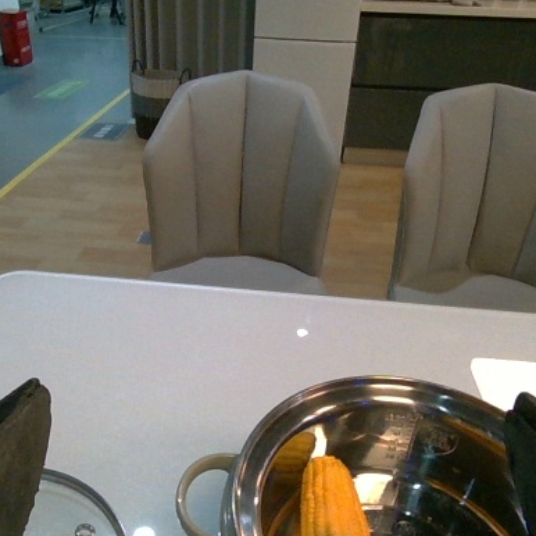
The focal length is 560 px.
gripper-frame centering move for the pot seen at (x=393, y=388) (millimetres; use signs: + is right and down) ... 117, 204
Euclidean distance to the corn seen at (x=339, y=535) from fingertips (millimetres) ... 261
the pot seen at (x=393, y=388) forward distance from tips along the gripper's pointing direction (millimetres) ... 245
